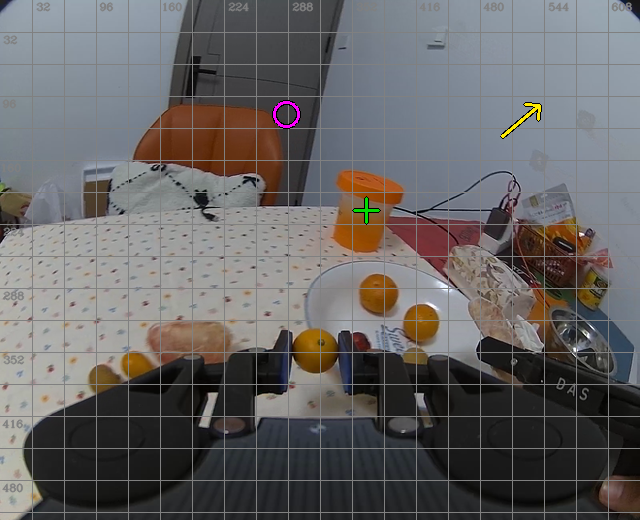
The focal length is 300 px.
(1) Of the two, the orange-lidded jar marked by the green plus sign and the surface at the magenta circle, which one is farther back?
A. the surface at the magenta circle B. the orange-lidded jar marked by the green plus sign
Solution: A.
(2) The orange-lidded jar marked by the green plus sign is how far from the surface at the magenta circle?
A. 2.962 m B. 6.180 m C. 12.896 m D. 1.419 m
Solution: D.
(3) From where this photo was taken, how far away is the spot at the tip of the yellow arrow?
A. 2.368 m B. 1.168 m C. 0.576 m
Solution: C.
